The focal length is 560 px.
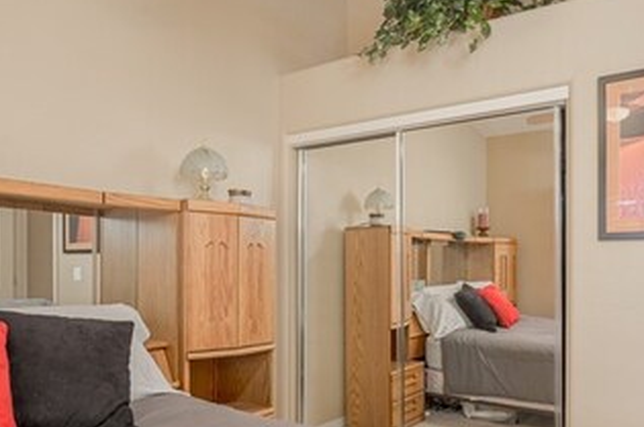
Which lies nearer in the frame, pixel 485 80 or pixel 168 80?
pixel 485 80

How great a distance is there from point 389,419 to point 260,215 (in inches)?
56.1

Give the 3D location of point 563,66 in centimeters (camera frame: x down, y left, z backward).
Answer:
(-69, -114, -257)

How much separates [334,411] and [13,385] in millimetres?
2224

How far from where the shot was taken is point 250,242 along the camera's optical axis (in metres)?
3.06

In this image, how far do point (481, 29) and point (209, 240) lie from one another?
171 centimetres

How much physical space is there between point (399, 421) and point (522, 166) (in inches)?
65.1

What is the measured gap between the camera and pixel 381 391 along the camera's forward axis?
334cm

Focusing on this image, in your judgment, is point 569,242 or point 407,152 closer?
point 569,242

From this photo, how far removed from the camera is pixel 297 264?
12.4ft

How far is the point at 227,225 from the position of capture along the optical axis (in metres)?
2.98

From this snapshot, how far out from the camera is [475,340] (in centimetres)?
295

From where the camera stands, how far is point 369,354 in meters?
3.45

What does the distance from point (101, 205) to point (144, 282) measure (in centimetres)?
47

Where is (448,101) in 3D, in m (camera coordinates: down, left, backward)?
(-0.59, -0.69, -3.01)

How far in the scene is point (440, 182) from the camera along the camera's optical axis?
317cm

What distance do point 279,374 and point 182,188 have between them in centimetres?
133

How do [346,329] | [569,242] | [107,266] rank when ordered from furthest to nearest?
1. [346,329]
2. [107,266]
3. [569,242]

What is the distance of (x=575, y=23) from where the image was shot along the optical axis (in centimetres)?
254

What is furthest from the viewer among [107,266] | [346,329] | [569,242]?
[346,329]

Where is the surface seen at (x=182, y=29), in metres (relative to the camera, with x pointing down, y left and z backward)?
(-1.00, 0.73, -3.47)

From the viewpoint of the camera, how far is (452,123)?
3055 mm

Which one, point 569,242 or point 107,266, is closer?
point 569,242
